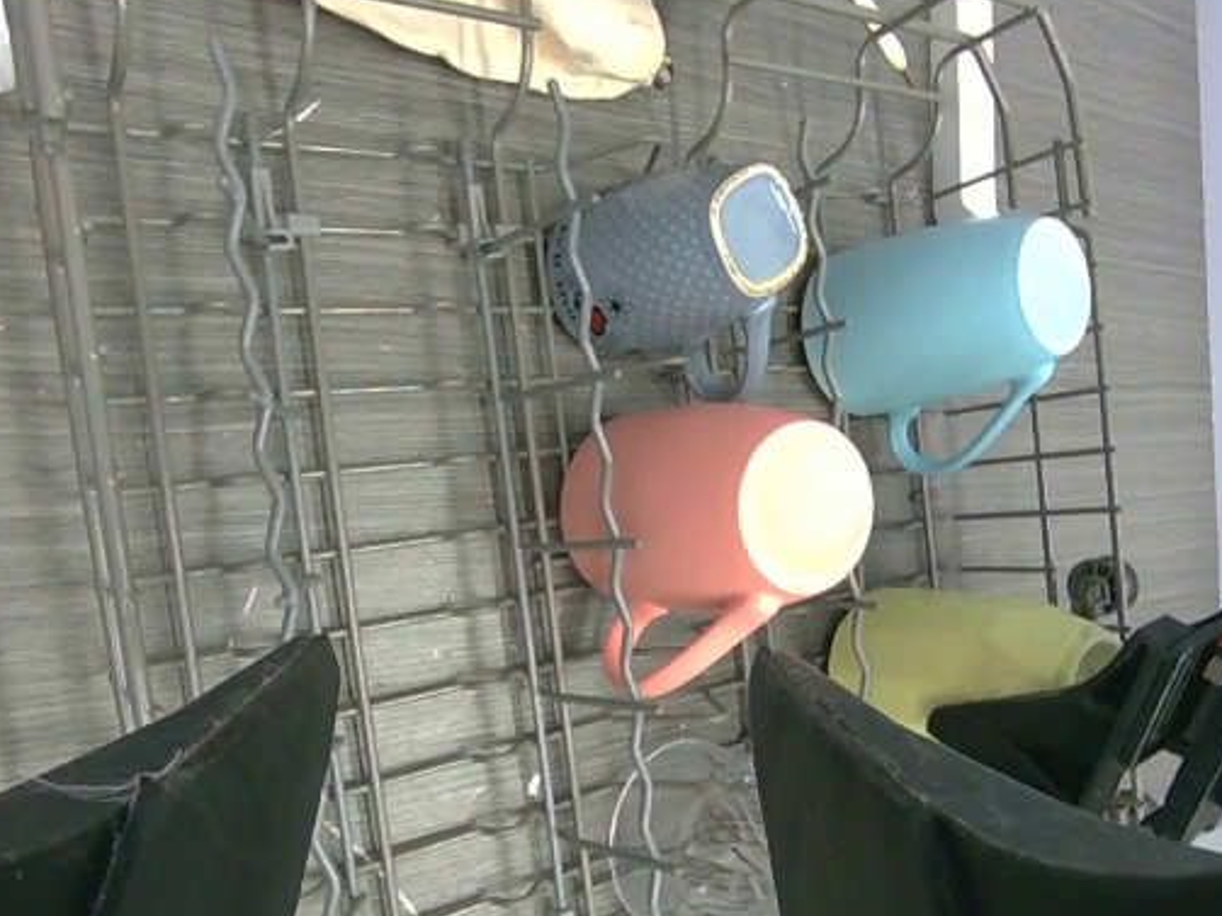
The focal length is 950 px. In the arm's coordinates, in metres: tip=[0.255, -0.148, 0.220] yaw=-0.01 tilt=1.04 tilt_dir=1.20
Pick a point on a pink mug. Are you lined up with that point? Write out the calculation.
Pink mug: pixel (744, 501)
Going straight down, the gripper lands at: (233, 629)
Gap right in the picture ≈ 0.132 m
Gap up in the picture ≈ 0.043 m
Picture right, in the arm's axes = (cos(yaw), sin(yaw)) = (cos(-0.01), sin(-0.01)) = (1.000, -0.010)
Picture up, in the arm's axes = (-sin(yaw), cos(yaw)) = (0.010, 1.000)
Move = gap right × picture right + gap up × picture up = 0.132 × (1.000, -0.010) + 0.043 × (0.010, 1.000) = (0.132, 0.042) m
Target = tip + move = (0.255, -0.148) + (0.132, 0.042) = (0.387, -0.106) m
Distance to move = √(0.132² + 0.042²) = 0.139 m
Lined up (within 0.02 m)? 0.139 ≥ 0.02, so no
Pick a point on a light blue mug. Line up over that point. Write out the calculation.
Light blue mug: pixel (960, 307)
Going straight down, the gripper lands at: (233, 629)
Gap right in the picture ≈ 0.273 m
Gap up in the picture ≈ 0.138 m
Picture right, in the arm's axes = (cos(yaw), sin(yaw)) = (cos(-0.01), sin(-0.01)) = (1.000, -0.010)
Picture up, in the arm's axes = (-sin(yaw), cos(yaw)) = (0.010, 1.000)
Move = gap right × picture right + gap up × picture up = 0.273 × (1.000, -0.010) + 0.138 × (0.010, 1.000) = (0.274, 0.135) m
Target = tip + move = (0.255, -0.148) + (0.274, 0.135) = (0.529, -0.013) m
Distance to move = √(0.274² + 0.135²) = 0.305 m
Lined up before the move (within 0.02 m)? 0.305 ≥ 0.02, so no
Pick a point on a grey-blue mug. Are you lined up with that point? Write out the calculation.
Grey-blue mug: pixel (691, 251)
Going straight down, the gripper lands at: (233, 629)
Gap right in the picture ≈ 0.130 m
Gap up in the picture ≈ 0.132 m
Picture right, in the arm's axes = (cos(yaw), sin(yaw)) = (cos(-0.01), sin(-0.01)) = (1.000, -0.010)
Picture up, in the arm's axes = (-sin(yaw), cos(yaw)) = (0.010, 1.000)
Move = gap right × picture right + gap up × picture up = 0.130 × (1.000, -0.010) + 0.132 × (0.010, 1.000) = (0.131, 0.131) m
Target = tip + move = (0.255, -0.148) + (0.131, 0.131) = (0.386, -0.017) m
Distance to move = √(0.131² + 0.131²) = 0.185 m
Lined up (within 0.02 m)? 0.185 ≥ 0.02, so no
